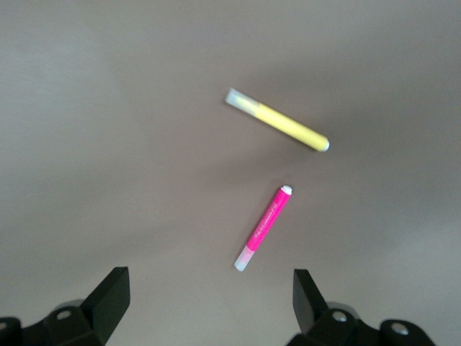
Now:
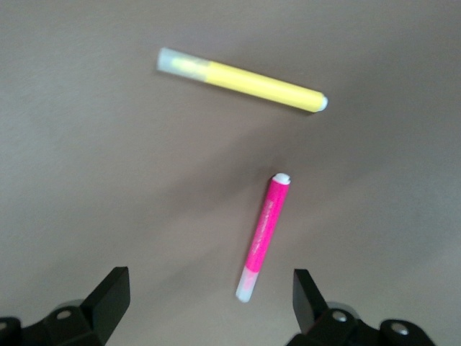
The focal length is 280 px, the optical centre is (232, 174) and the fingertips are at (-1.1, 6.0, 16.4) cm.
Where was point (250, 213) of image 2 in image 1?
[259, 208]
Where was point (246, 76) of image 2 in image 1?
[281, 118]
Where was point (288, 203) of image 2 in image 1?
[287, 207]
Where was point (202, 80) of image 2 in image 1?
[252, 115]
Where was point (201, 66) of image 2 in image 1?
[254, 106]
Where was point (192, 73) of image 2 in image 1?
[247, 109]
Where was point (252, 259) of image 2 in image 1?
[252, 241]
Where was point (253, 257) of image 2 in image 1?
[254, 240]
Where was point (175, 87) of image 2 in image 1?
[232, 114]
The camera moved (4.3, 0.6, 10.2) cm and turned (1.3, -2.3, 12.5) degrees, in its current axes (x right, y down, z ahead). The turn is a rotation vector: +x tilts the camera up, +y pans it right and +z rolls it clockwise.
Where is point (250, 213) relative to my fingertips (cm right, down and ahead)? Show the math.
Match in image 1: (259, 208)
Lens distortion: small
With the camera's turn undone = (259, 208) rotated by (-1.3, 2.3, -12.5) degrees = (278, 207)
Disparity in x = 278 − 250 = 28 px
Pixels from centre = 278 − 232 = 46 px
Depth = (focal length × move right − pixels from centre × move ahead) / disparity = (280 × 4.3 − 46 × 10.2) / 28 = (1204 − 469.2) / 28 = 734.8 / 28 = 26.2 cm
Right of the camera = (x − centre x) × depth / focal length = (250 − 232) × 26.2 / 280 = 1.7 cm
Down from the camera = (y − centre y) × depth / focal length = (213 − 174) × 26.2 / 280 = 3.6 cm
Offset = (right, down, depth) − fingertips = (1.7, 3.6, 26.2) − (-1.1, 6.0, 16.4) = (2.8, -2.4, 9.8) cm
Would closing now pinch that exact spot? no
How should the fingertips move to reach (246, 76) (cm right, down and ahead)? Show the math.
Match in image 1: (281, 118)
Lens distortion: small
With the camera's turn undone = (281, 118) rotated by (-1.3, 2.3, -12.5) degrees = (280, 114)
Disparity in y = 114 − 76 = 38 px
Pixels from centre = 114 − 174 = -60 px
Depth = (focal length × move down − pixels from centre × move ahead) / disparity = (280 × 0.6 − (-60) × 10.2) / 38 = (168 − (-612)) / 38 = 780 / 38 = 20.5 cm
Right of the camera = (x − centre x) × depth / focal length = (246 − 232) × 20.5 / 280 = 1.0 cm
Down from the camera = (y − centre y) × depth / focal length = (76 − 174) × 20.5 / 280 = -7.2 cm
Offset = (right, down, depth) − fingertips = (1.0, -7.2, 20.5) − (-1.1, 6.0, 16.4) = (2.1, -13.2, 4.1) cm
Would closing now pinch that exact spot? no
